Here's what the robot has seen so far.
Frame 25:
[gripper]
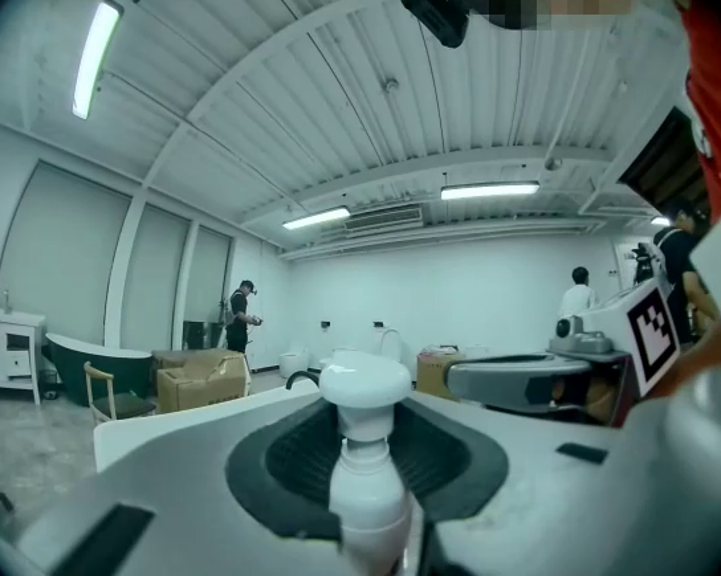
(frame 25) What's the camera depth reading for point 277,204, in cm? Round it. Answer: 286
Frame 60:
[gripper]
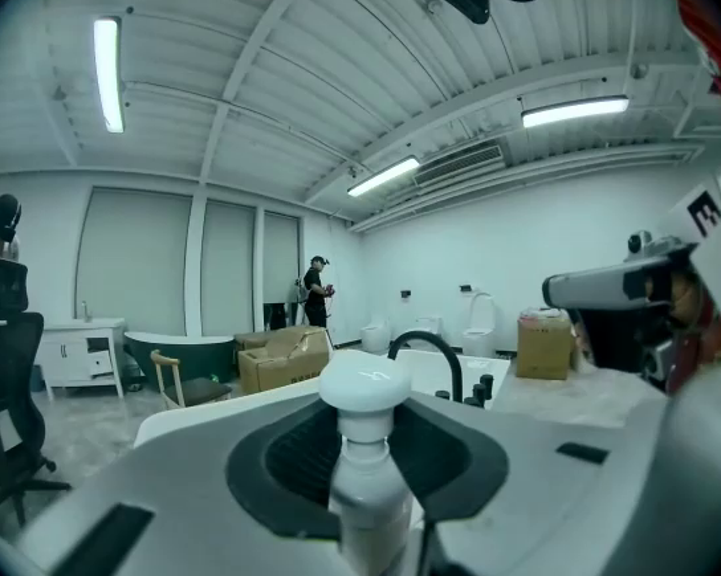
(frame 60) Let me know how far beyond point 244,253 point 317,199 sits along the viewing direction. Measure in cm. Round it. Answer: 60
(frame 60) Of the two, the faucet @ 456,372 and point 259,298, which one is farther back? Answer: point 259,298
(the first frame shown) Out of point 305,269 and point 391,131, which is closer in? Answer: point 391,131
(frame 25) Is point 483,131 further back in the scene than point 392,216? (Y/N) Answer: N
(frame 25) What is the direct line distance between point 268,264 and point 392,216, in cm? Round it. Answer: 281
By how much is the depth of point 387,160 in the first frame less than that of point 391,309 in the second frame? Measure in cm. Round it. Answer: 189
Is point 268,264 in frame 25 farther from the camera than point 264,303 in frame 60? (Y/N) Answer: Y
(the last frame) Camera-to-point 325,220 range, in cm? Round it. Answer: 397
